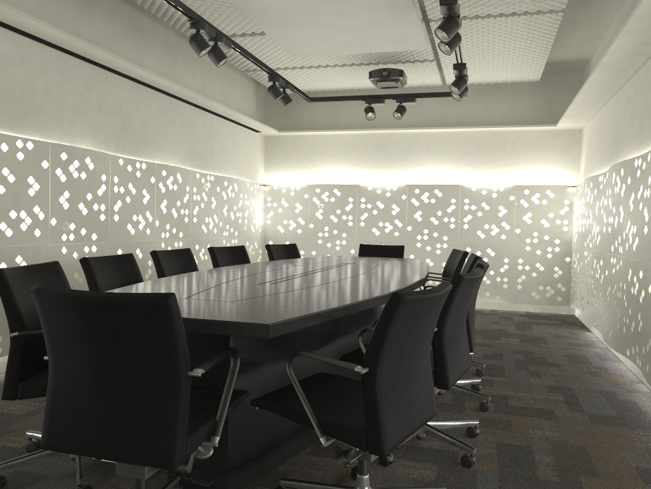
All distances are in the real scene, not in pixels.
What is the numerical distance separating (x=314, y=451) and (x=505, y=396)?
133cm

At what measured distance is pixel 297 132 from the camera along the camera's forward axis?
680cm

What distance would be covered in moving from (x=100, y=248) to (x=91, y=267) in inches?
65.1

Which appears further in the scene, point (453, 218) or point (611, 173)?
point (453, 218)

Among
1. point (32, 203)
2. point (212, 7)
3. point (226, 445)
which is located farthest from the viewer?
point (212, 7)

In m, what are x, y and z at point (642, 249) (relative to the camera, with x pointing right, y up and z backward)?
(1.85, -0.03, -3.30)

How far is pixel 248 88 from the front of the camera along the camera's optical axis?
663 centimetres

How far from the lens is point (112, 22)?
4218mm

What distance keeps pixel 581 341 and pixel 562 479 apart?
2884 mm

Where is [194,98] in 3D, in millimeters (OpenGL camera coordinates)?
(-1165, 1302, -5029)

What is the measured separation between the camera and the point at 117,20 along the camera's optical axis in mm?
4281

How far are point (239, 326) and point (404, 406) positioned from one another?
52 cm

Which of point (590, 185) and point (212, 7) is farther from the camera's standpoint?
point (590, 185)

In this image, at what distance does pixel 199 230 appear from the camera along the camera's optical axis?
5463mm

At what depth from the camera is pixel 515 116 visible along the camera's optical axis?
249 inches

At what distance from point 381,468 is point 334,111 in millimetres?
5342

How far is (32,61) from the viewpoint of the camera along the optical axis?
350cm

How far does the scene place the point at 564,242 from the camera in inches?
240

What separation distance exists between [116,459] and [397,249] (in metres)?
3.87

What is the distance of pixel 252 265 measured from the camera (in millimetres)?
3615

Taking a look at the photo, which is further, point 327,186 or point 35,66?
point 327,186

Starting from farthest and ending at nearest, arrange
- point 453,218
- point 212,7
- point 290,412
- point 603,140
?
point 453,218
point 603,140
point 212,7
point 290,412

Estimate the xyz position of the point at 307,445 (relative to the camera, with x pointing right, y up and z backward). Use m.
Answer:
(-0.08, -0.83, -2.34)
